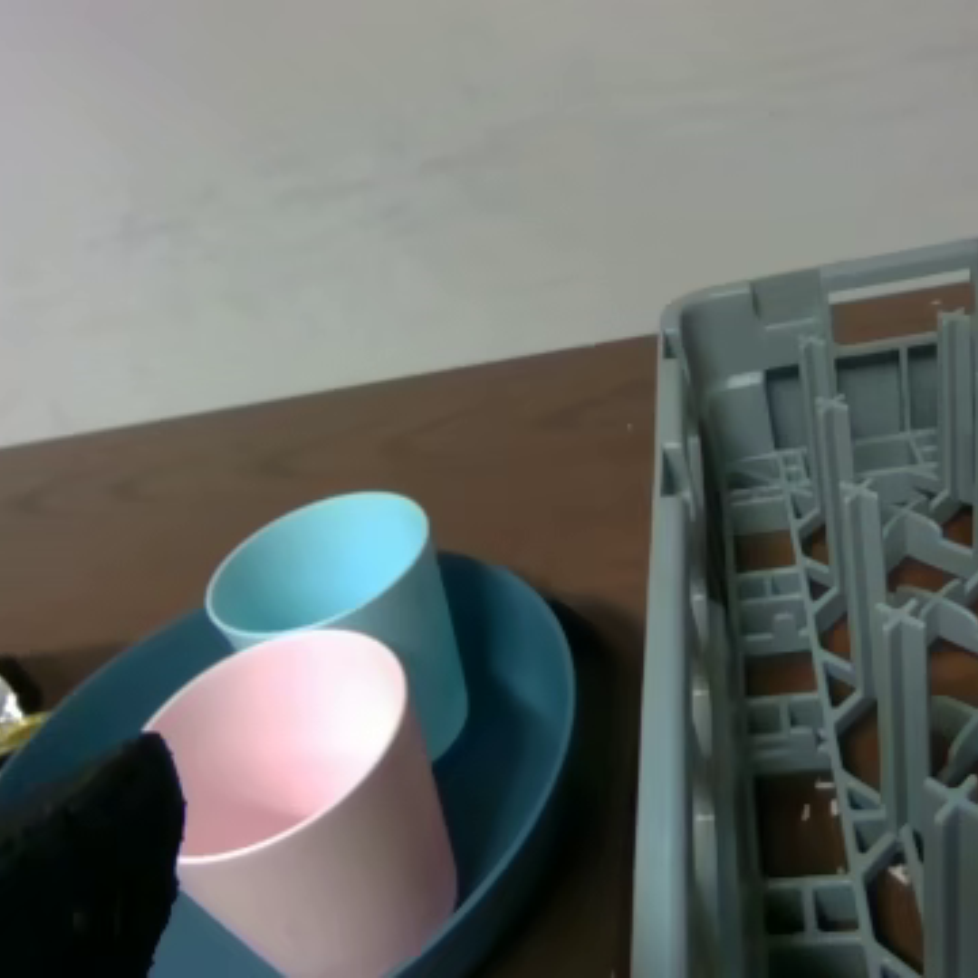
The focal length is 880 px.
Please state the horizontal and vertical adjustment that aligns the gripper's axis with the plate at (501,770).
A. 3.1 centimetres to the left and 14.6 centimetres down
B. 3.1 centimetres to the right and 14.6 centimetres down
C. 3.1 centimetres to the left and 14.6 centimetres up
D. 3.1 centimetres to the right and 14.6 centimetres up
A
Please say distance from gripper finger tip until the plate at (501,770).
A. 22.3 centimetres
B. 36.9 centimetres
A
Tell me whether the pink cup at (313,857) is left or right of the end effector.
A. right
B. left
B
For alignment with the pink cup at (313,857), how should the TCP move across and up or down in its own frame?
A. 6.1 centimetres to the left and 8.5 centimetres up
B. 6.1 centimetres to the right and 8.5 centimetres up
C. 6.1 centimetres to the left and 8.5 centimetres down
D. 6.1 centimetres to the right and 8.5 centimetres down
C
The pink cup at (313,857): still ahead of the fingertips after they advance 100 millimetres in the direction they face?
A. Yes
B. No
B
